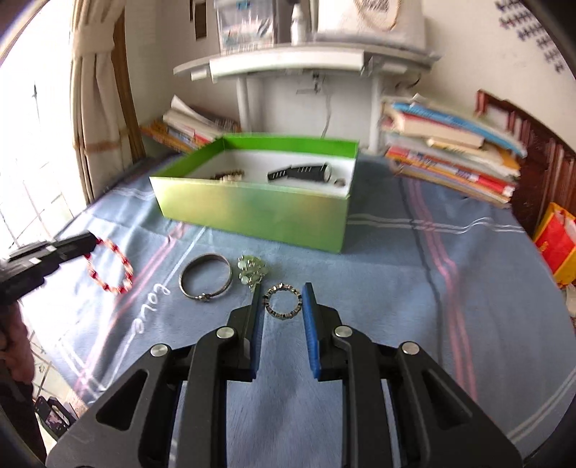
As seen in the photo, which lies farther from the camera: the point at 436,89 or the books at 450,156?
Answer:
I think the point at 436,89.
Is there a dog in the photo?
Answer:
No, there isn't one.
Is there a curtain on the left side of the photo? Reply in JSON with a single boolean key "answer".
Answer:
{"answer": true}
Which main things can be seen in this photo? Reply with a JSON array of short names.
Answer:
["box", "table", "bracelets", "stacks of books or papers", "curtain", "shelf", "wooden chair", "gripper"]
Can you tell how far the point at 177,82 is from the camera?
Answer:
That's 0.545 metres.
Distance from camera: which is greater, the point at 358,116 or the point at 169,299?
Answer:
The point at 358,116 is further.
At what distance from the camera does the green box at 252,216 appear?
Answer:
Looks like 0.251 metres.
